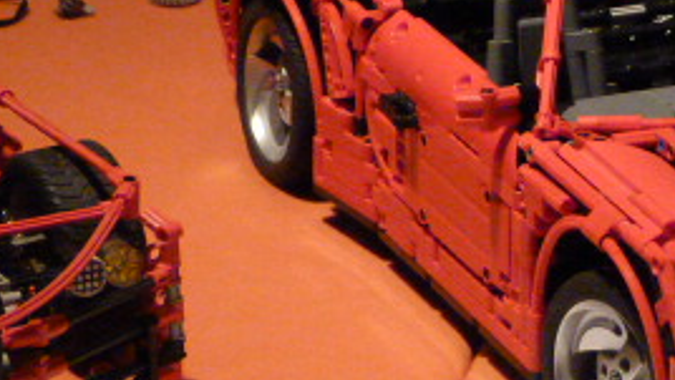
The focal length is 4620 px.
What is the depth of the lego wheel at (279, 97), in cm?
191.3
